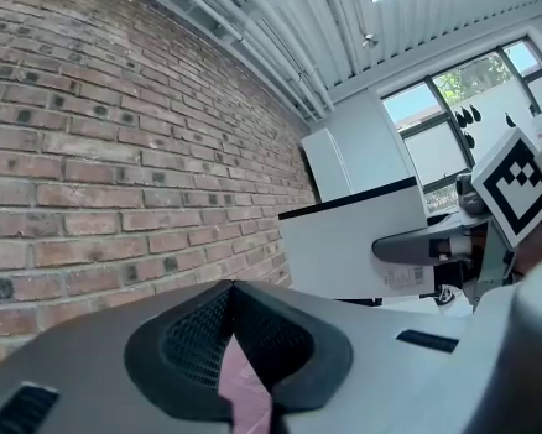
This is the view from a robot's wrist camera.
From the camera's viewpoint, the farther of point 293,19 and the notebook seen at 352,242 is point 293,19.
